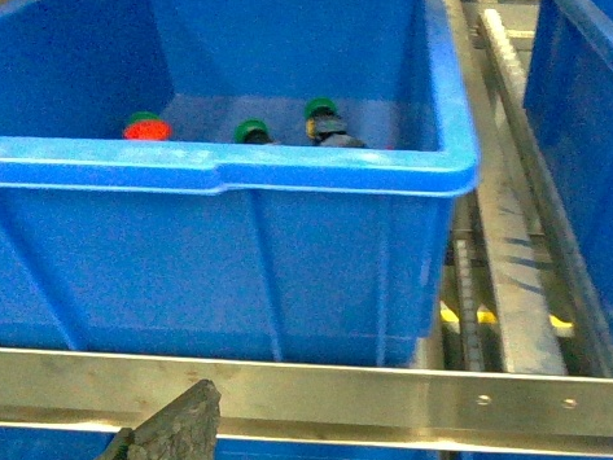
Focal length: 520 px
The steel rail at 354,390 is positioned to the gripper's left.
The along-axis distance from the fingertips to the blue bin at 224,170 works out to 5.6 inches.
For alignment with the blue bin at 224,170, the direction of travel is left.
In the pointing direction, the distance still to close between the jaws and the steel rail at 354,390 is 5.9 inches.
